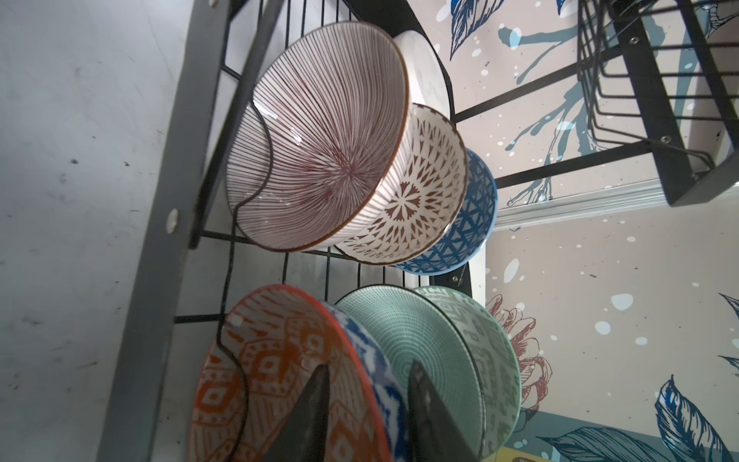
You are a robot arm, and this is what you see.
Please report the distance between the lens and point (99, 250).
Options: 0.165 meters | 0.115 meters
0.115 meters

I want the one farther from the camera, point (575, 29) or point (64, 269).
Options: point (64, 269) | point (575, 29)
point (575, 29)

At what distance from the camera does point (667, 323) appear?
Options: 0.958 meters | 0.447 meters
0.447 meters

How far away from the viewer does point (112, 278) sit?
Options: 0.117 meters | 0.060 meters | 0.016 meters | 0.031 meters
0.117 meters

